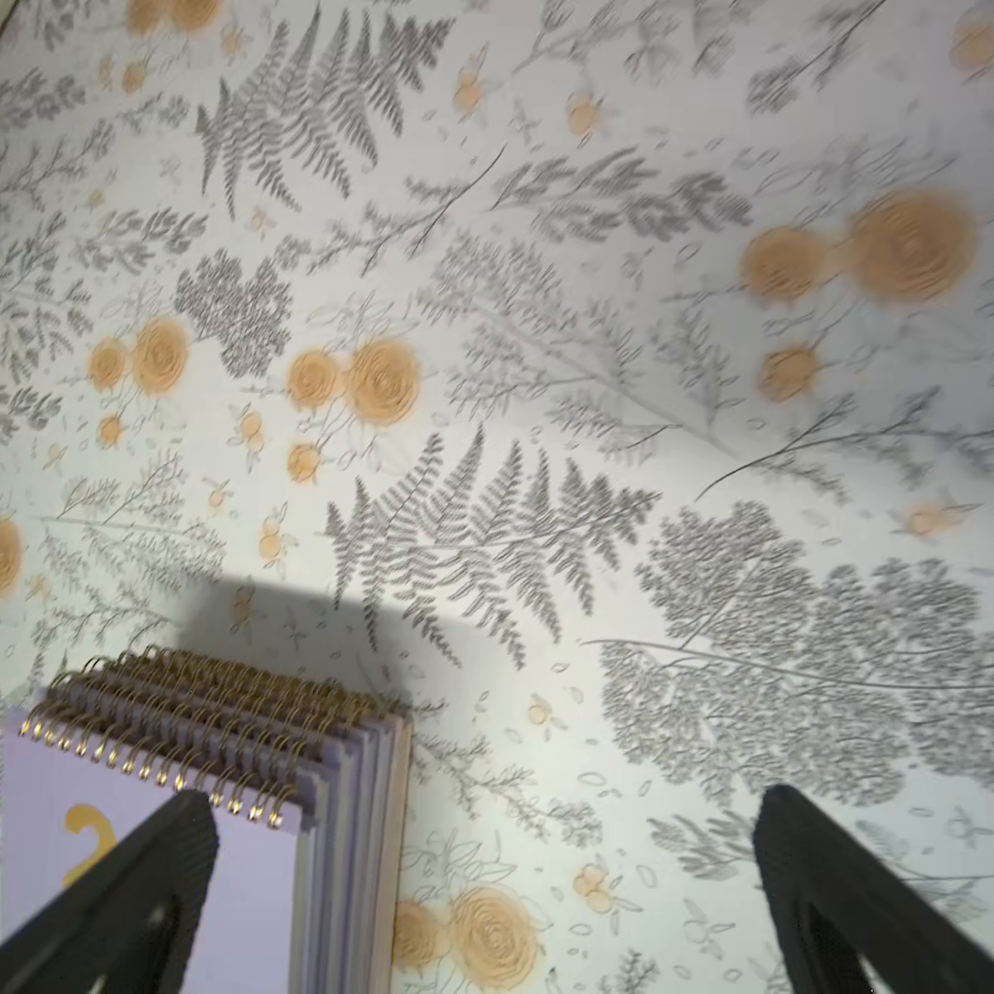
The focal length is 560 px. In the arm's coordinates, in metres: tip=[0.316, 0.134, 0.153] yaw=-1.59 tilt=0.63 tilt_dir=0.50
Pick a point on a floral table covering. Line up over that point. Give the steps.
Floral table covering: pixel (655, 381)
Going straight down, the gripper lands at: (599, 659)
Offset right in the picture: about 0.023 m
Offset up in the picture: about 0.105 m
Picture right, in the arm's axes = (cos(yaw), sin(yaw)) = (cos(-1.59), sin(-1.59)) = (-0.019, -1.000)
Picture up, in the arm's axes = (-sin(yaw), cos(yaw)) = (1.000, -0.019)
Move = offset right * picture right + offset up * picture up = 0.023 * (-0.019, -1.000) + 0.105 * (1.000, -0.019) = (0.105, -0.025) m
Goal = tip + move = (0.316, 0.134) + (0.105, -0.025) = (0.421, 0.109) m
Length of the move = sqrt(0.105^2 + (-0.025)^2) = 0.108 m
Lined up to begin with (within 0.02 m)? 0.108 >= 0.02, so no
